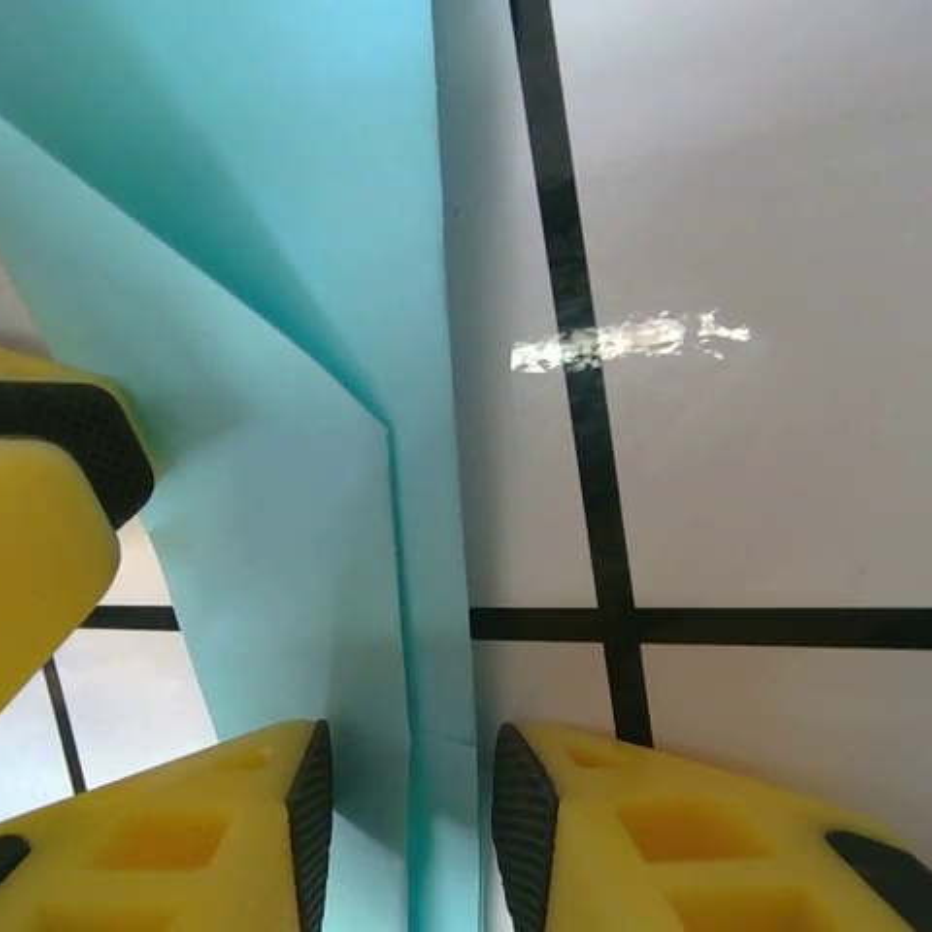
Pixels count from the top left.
Operator question: how far should I jog the arm left/right and up/down to center on the paper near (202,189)?
A: left: 25 millimeters, then up: 62 millimeters
B: left: 25 millimeters, then down: 62 millimeters
C: right: 25 millimeters, then up: 62 millimeters
D: right: 25 millimeters, then down: 62 millimeters
A

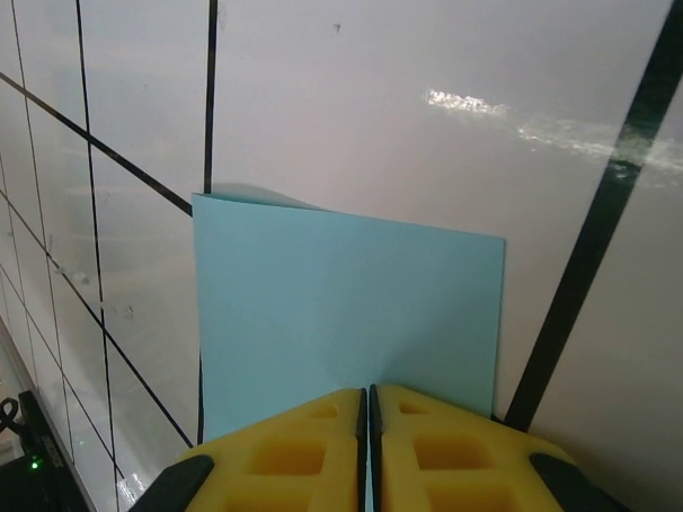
Operator question: how far should I jog the arm left/right and up/down to center on the creased turquoise-blue paper sheet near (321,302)?
Left: 11 millimeters, then up: 15 millimeters.

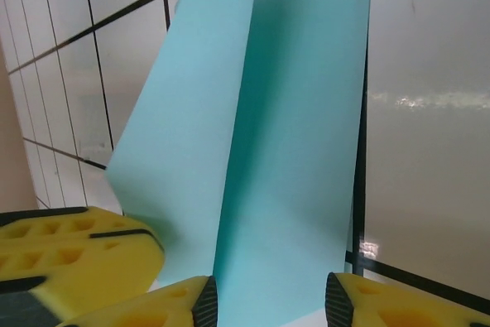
Operator question: how far should I jog the arm left/right and up/down to center on the blue paper near (166,171)?
A: left: 39 millimeters, then up: 17 millimeters
B: right: 39 millimeters, then up: 17 millimeters
A

